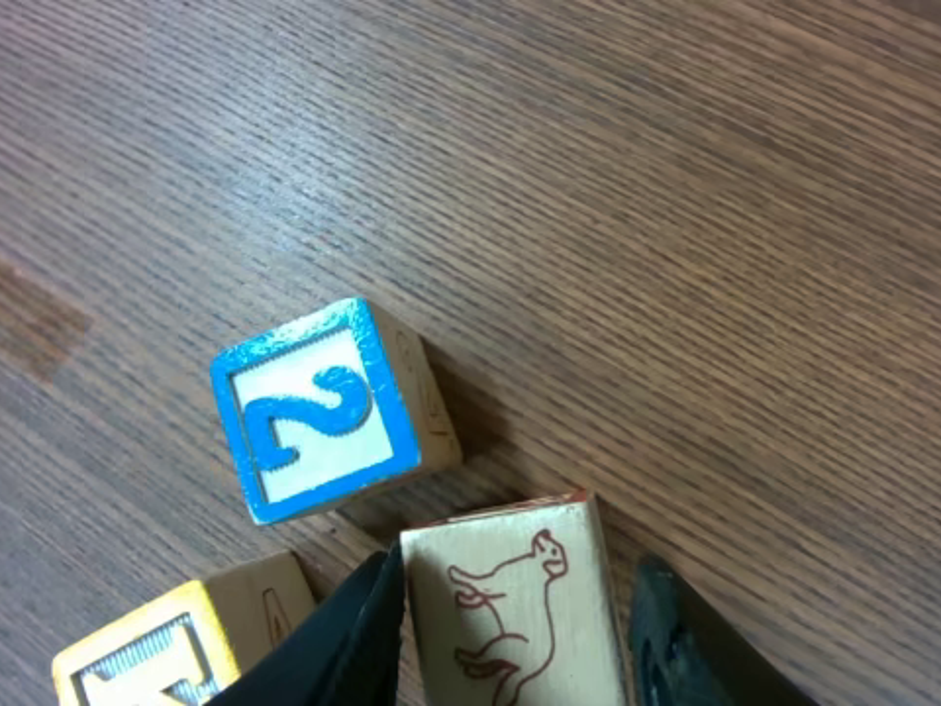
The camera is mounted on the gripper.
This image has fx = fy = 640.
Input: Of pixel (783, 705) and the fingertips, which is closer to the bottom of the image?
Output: Pixel (783, 705)
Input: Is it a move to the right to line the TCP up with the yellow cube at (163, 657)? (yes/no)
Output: No
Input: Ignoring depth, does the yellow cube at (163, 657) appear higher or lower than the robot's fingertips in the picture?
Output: Lower
